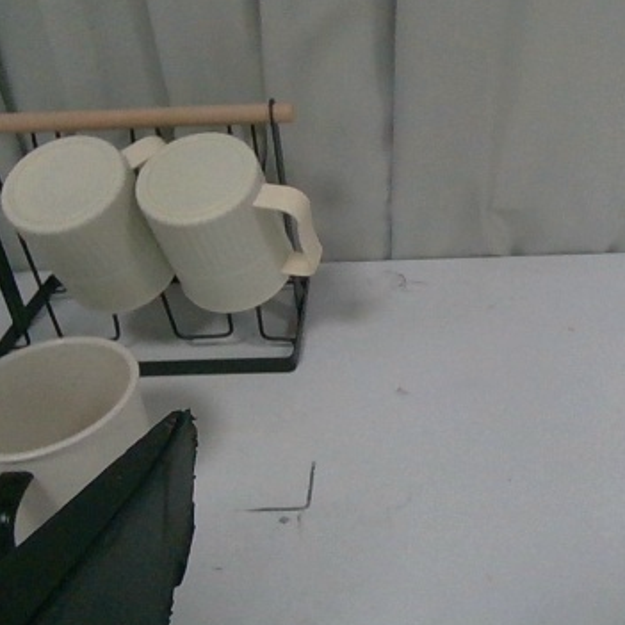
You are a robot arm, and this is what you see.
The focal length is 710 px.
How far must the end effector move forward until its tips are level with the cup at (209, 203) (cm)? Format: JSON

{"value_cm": 29.3}

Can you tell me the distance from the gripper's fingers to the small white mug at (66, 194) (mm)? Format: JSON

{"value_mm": 379}

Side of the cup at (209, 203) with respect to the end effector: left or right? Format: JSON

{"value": "left"}

